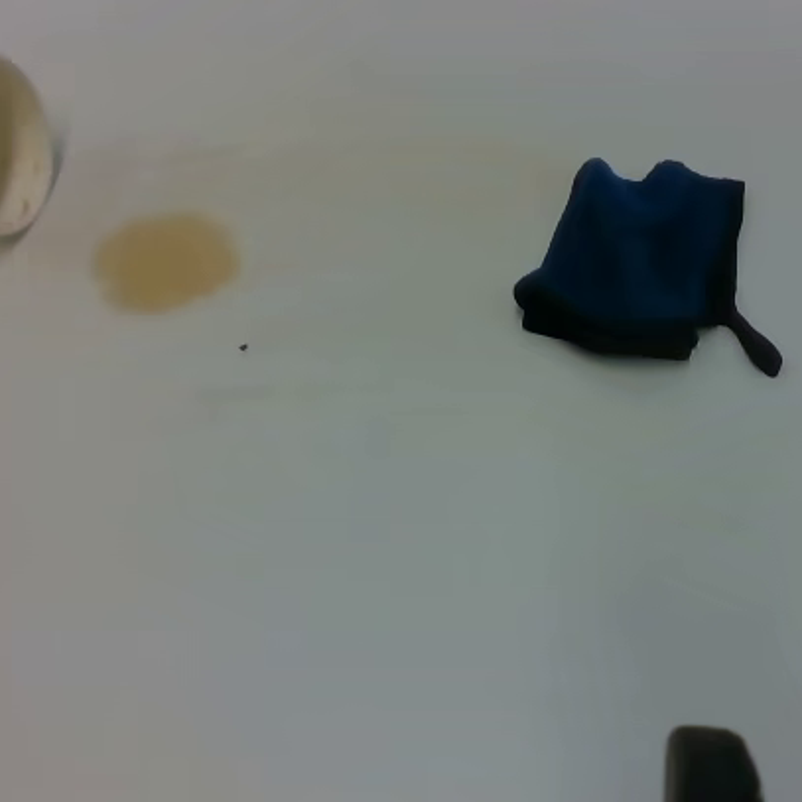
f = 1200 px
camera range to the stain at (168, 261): 63 cm
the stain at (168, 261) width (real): 7 cm
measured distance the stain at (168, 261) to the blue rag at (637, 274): 24 cm
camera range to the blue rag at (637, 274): 60 cm
